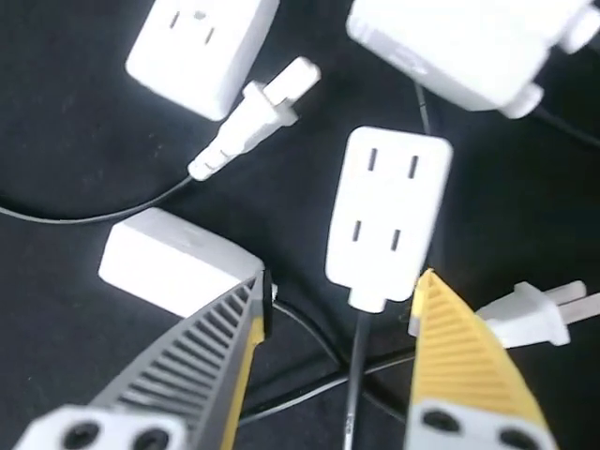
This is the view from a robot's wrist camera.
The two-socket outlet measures 3.0 cm across.
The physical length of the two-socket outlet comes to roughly 5.7 cm.
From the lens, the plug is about 13.2 cm away.
